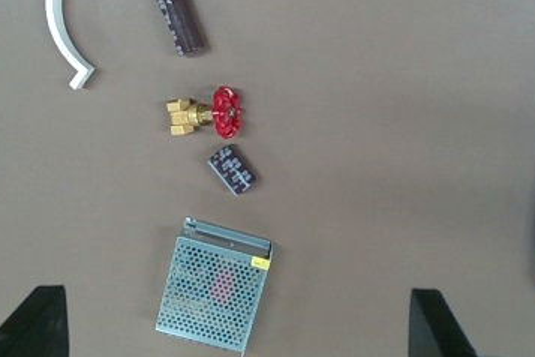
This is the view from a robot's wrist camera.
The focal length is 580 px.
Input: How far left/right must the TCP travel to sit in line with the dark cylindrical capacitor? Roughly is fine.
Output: left 89 mm
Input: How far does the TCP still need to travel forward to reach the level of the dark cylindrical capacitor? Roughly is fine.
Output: roughly 419 mm
